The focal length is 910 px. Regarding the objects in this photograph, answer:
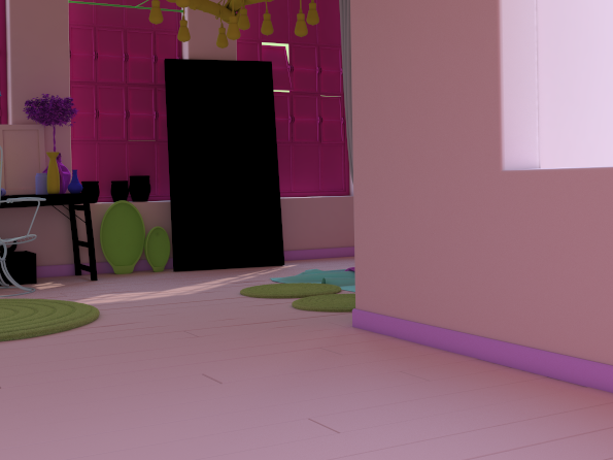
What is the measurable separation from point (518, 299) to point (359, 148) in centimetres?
163

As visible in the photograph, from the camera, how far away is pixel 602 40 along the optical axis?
4.65 metres

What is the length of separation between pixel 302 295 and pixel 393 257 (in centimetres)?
198

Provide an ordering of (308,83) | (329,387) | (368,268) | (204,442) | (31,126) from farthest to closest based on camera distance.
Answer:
(308,83), (31,126), (368,268), (329,387), (204,442)

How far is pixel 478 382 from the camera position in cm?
398

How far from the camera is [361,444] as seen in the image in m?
3.12

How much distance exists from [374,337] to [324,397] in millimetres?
1402

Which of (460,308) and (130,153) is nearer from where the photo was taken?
(460,308)

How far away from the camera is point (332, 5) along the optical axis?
10.7 meters

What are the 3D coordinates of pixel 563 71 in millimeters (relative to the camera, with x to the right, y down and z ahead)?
(1304, -804, 4533)

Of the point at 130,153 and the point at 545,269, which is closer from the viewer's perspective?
the point at 545,269

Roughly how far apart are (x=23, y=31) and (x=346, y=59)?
15.1 ft

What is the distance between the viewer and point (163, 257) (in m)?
9.52

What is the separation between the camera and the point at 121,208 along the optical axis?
9.37 m

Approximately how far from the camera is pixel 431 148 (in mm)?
4787

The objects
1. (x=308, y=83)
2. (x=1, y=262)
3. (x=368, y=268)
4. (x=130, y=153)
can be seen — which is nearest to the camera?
(x=368, y=268)

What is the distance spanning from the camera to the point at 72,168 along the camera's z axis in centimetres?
947

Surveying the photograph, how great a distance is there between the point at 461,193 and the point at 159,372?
67.2 inches

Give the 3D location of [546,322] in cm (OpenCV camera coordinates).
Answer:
(108, 41, 405)

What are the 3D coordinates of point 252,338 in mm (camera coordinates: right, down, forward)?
(-300, 616, 5280)

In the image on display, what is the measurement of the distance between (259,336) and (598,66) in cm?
242

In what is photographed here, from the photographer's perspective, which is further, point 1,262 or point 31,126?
point 31,126

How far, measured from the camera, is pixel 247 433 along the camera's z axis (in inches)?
130
